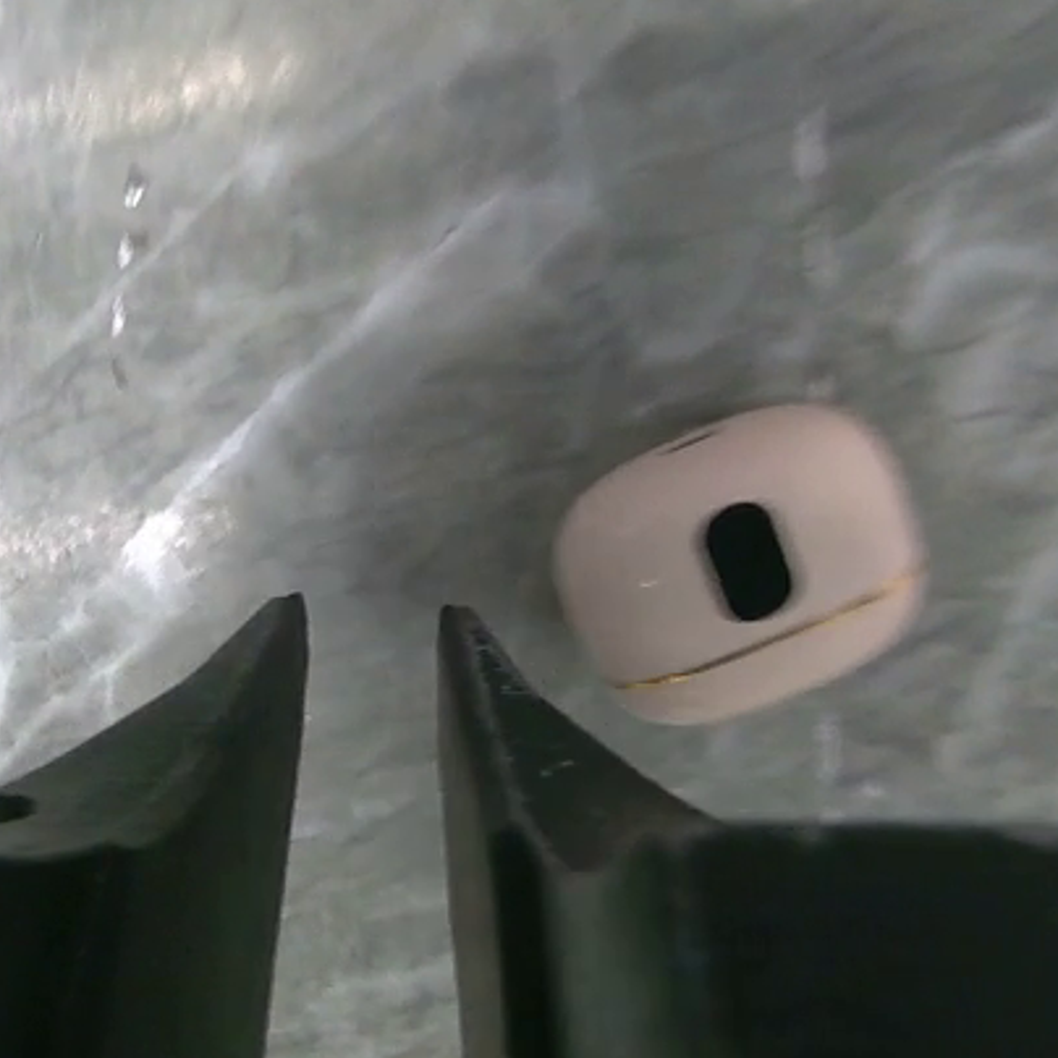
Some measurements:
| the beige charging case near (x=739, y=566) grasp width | 5.3 centimeters |
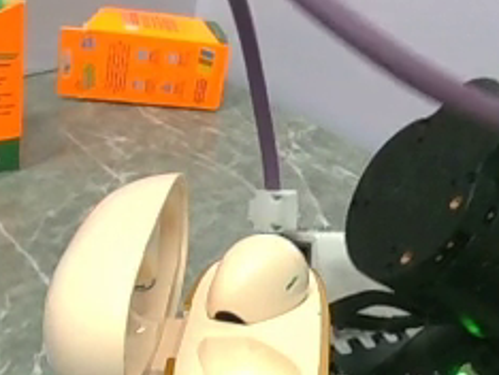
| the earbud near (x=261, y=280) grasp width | 1.5 centimeters |
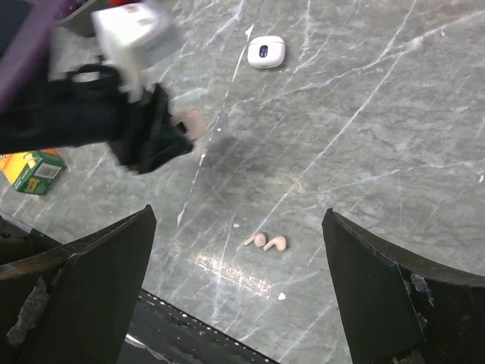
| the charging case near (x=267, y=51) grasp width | 5.3 centimeters |
